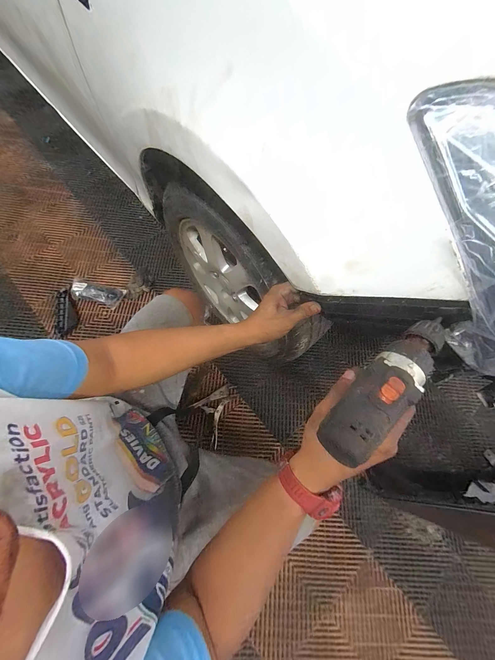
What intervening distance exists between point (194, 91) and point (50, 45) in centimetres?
49.6

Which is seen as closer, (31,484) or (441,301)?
(31,484)

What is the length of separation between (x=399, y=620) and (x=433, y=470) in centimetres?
42.5

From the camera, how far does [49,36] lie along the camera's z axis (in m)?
0.482

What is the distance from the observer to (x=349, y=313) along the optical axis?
339mm

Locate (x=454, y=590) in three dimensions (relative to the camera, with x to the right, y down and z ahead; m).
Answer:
(0.618, 0.777, 0.715)

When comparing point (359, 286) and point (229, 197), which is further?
point (229, 197)

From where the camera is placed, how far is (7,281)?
3.072ft

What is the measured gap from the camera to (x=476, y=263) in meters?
0.214

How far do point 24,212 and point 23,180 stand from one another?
7.13 inches

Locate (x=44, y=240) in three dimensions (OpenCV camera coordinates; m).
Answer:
(-0.849, -0.372, 1.003)

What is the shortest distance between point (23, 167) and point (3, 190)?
14.5 cm

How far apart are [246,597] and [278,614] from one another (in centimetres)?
63.8

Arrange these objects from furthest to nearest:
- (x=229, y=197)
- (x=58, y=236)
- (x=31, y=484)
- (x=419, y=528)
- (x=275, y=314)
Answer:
(x=58, y=236) > (x=419, y=528) > (x=275, y=314) > (x=229, y=197) > (x=31, y=484)

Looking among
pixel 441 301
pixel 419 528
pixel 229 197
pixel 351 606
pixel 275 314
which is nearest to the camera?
pixel 441 301

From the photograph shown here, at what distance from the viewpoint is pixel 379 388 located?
22.9 cm

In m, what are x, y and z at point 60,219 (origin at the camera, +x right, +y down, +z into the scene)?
(-0.818, -0.485, 1.051)

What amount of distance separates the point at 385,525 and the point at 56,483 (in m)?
0.938

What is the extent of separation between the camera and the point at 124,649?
7.95 inches

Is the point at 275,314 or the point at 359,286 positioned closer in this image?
the point at 359,286

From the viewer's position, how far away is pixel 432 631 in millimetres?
679

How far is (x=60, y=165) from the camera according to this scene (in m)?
1.124

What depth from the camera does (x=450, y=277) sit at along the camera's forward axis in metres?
0.242
